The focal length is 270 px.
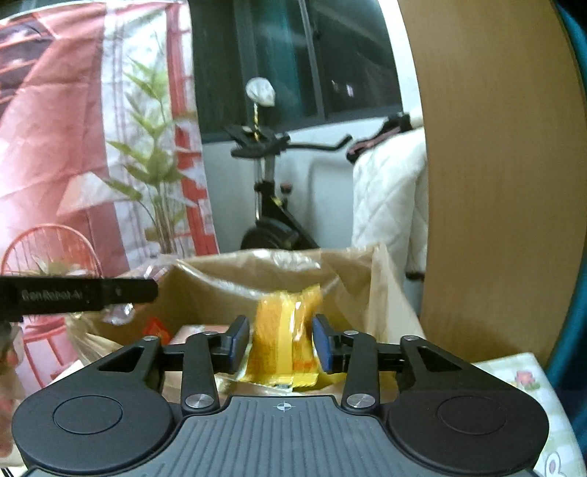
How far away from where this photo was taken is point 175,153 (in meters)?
1.027

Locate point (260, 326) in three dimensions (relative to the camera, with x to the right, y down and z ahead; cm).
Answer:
(-1.1, 3.5, 12.8)

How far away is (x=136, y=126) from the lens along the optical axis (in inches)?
34.90

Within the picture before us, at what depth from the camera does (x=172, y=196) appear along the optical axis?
1.054m

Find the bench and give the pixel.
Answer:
[514, 374]

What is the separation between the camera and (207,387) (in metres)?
0.062

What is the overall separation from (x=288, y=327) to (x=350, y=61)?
1616 mm

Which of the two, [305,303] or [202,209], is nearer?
[305,303]

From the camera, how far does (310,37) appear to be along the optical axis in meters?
1.301

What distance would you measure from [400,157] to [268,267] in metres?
0.477

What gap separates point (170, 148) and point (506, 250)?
1.150 meters

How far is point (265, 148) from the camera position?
1.118 meters

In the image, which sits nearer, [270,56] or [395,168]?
[395,168]

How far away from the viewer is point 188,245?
1.146 meters

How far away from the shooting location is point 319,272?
359mm

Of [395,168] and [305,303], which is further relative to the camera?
[395,168]

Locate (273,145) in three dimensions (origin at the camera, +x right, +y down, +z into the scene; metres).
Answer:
(-0.039, -0.484, 1.158)

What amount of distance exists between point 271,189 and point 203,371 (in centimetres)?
131.6
